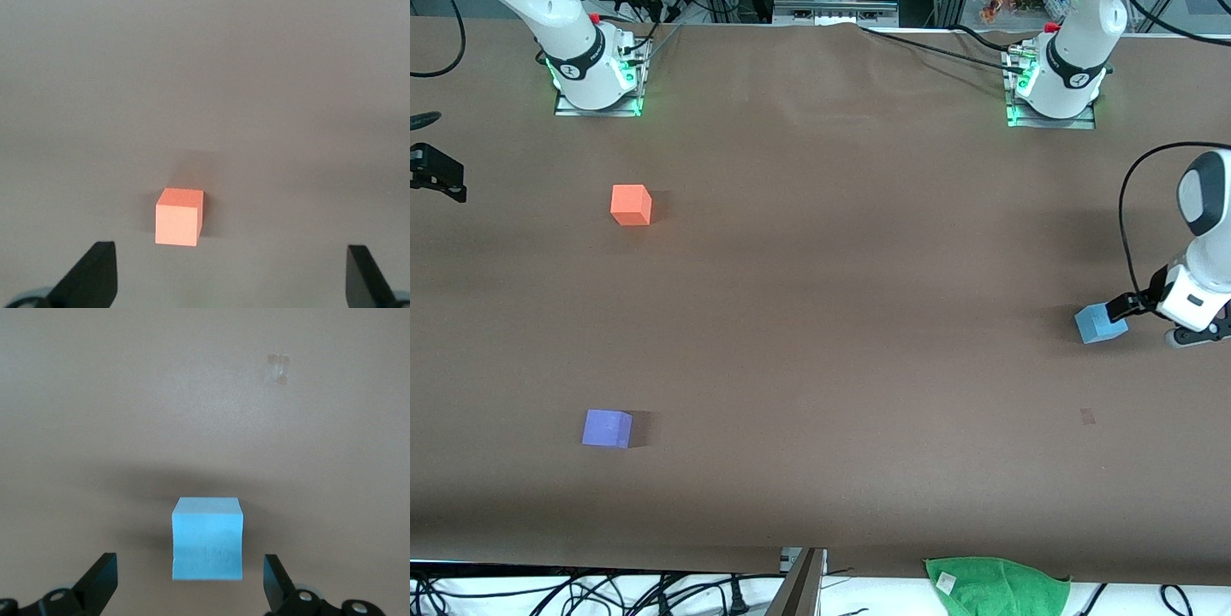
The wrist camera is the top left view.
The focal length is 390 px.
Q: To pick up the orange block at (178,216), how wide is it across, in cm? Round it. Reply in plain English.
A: Close to 7 cm.
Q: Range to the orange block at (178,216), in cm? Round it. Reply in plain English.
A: Its depth is about 57 cm.
